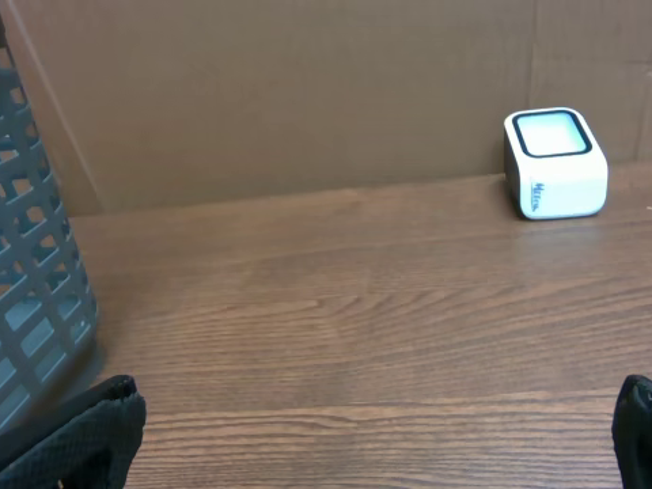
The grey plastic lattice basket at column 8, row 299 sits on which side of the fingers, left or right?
left

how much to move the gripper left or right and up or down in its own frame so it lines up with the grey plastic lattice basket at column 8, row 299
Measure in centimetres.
left: 21.7 cm and down: 7.7 cm

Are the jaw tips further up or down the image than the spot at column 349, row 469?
up

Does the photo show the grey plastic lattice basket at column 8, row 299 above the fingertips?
yes

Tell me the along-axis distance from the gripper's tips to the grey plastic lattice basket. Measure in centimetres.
15.7 cm

